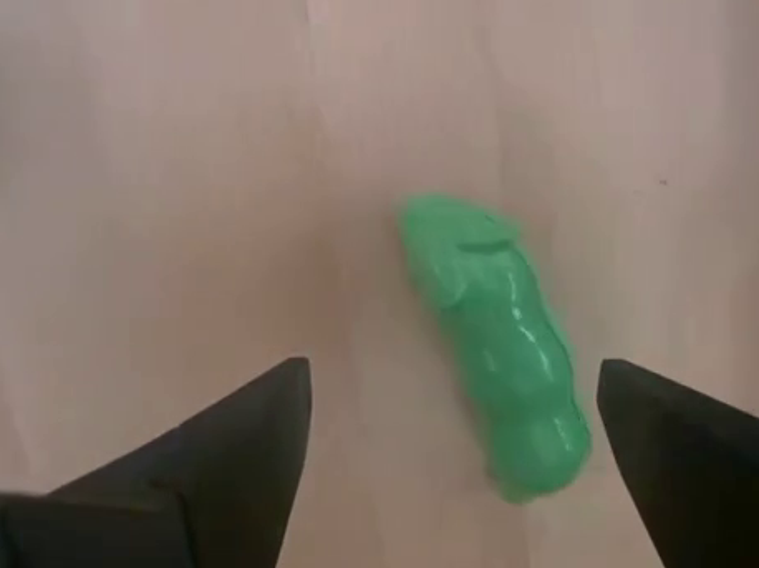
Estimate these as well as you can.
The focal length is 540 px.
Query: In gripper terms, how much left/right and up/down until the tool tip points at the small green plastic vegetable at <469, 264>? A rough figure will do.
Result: Approximately 1 cm right and 2 cm up.
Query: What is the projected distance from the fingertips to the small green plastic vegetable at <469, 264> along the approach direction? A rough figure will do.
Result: Approx. 2 cm.
